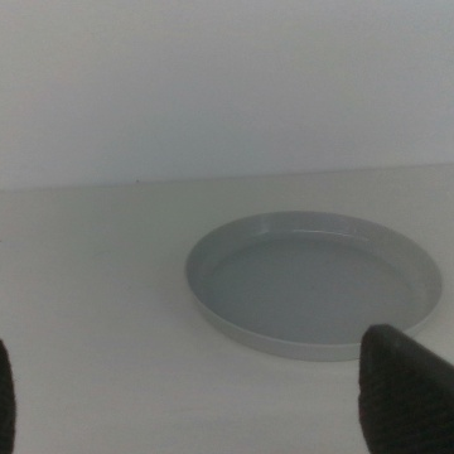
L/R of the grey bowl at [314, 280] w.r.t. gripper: right
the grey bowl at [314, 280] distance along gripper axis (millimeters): 300
